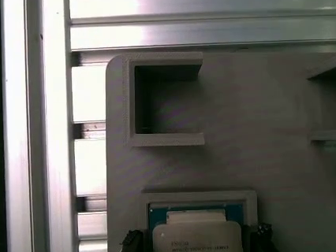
Next, the distance between the tray at pixel (265, 107) and the point at (142, 61). A rough figure will do.
around 7 cm
Let me check the distance from the point at (314, 39) to the point at (204, 147). A rough figure will do.
around 9 cm
I'm checking: the point at (242, 18) further than 30 cm from the camera?
no
